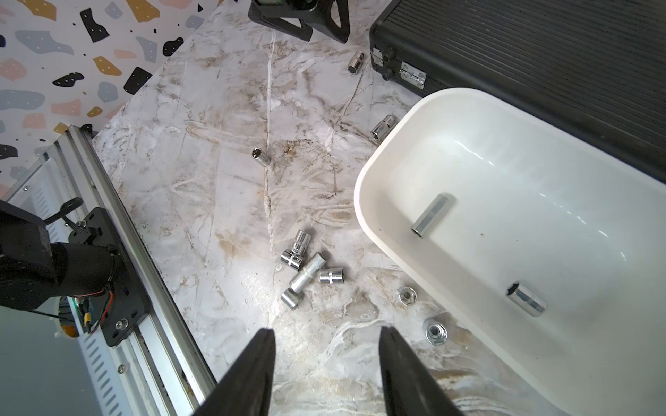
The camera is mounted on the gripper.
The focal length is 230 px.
<question>Length of the straight line joining the surface at (531, 249) and the surface at (121, 220)?</question>
<answer>54.5 cm</answer>
<question>Please report the distance between the lens and the surface at (147, 245).</question>
<answer>34.7 cm</answer>
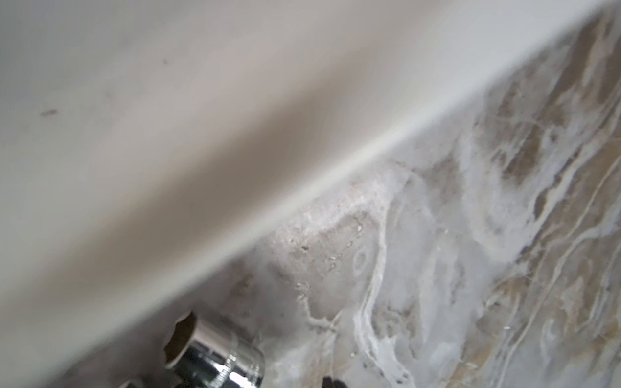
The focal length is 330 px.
<question>Length of the straight line joining the surface at (292, 71) and the surface at (531, 255)?</question>
<answer>10.7 cm</answer>
<question>Please report the distance between the lens and the surface at (531, 255).</question>
<answer>13.0 cm</answer>
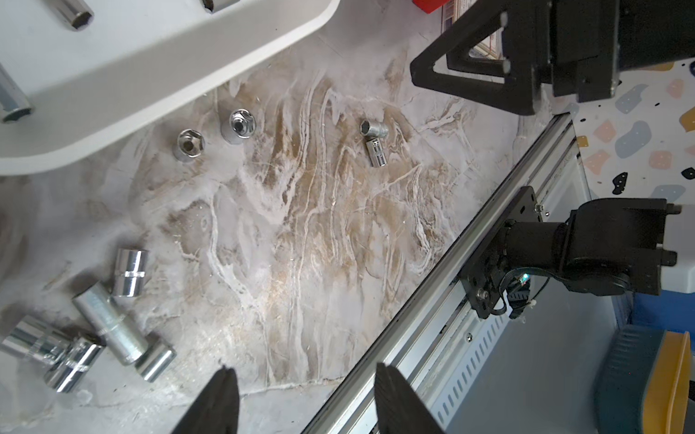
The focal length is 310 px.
<question>Length of the straight line joining the surface at (76, 431) and the surface at (310, 134)?</question>
<answer>24.0 cm</answer>
<question>Please report the distance between the lens and the surface at (76, 431).</question>
<answer>16.1 cm</answer>
